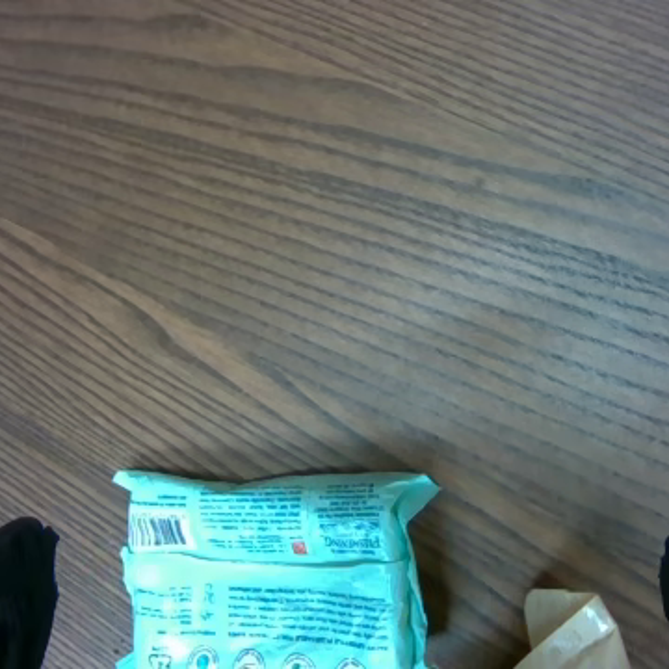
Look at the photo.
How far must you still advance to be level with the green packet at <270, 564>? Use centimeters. 8.7 centimeters.
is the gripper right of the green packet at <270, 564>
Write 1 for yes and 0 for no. 1
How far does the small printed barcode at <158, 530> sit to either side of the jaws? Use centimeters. Left by 8.2 centimeters.
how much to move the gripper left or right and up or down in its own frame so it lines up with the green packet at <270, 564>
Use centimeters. Left by 3.7 centimeters and down by 9.1 centimeters.
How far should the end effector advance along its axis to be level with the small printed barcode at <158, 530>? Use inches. 4.1 inches.
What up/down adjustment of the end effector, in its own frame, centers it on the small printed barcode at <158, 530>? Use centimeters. Down by 9.2 centimeters.
